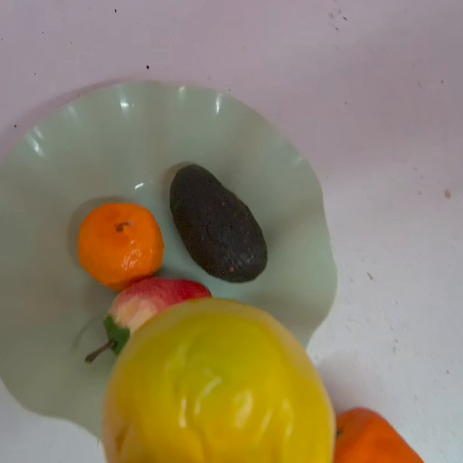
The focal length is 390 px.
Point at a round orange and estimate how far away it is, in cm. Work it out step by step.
Position in the image: (118, 237)
Endpoints: (80, 263), (157, 224)
Size in pixels = √((157 - 80)² + (263 - 224)²) = 86 px
Actual size ≈ 5.7 cm
Distance = focal length × actual size / size in pixels = 390 × 5.7 / 86 = 25.8 cm
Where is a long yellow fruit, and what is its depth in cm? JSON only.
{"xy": [219, 414], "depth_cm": 6.7}
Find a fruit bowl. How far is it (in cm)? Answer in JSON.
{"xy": [110, 148], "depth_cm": 28.4}
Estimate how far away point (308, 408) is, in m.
0.073
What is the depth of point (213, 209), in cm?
27.1
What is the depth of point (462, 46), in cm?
40.7
